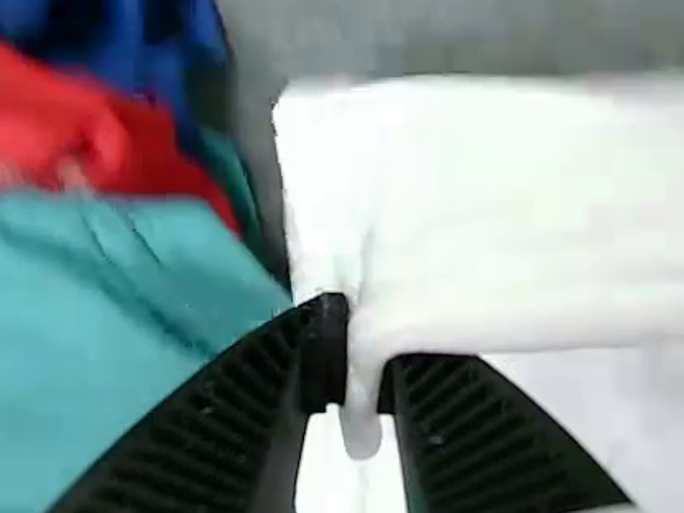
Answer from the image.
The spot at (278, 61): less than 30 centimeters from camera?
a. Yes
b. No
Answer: a.
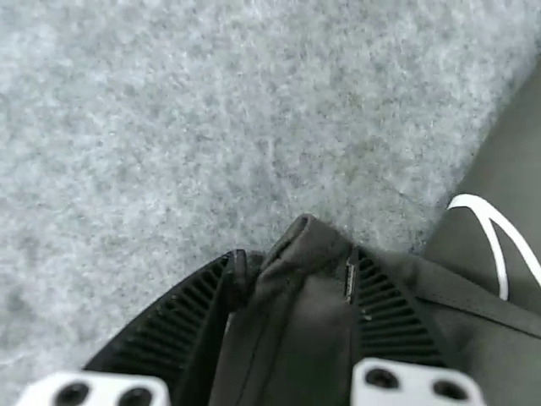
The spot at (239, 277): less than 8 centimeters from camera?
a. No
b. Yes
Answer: a.
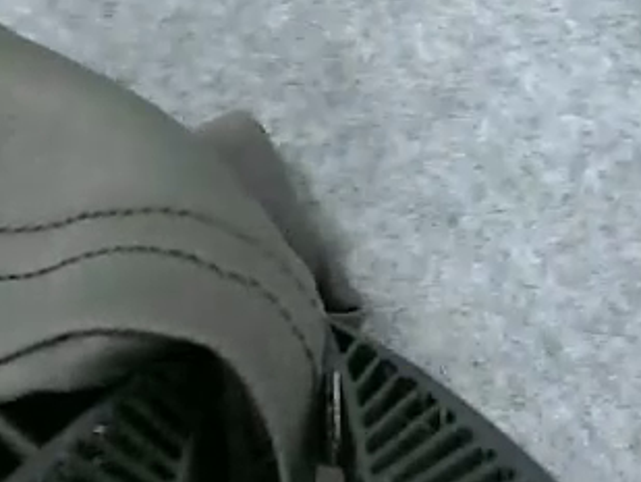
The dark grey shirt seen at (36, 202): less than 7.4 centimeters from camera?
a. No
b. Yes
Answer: a.
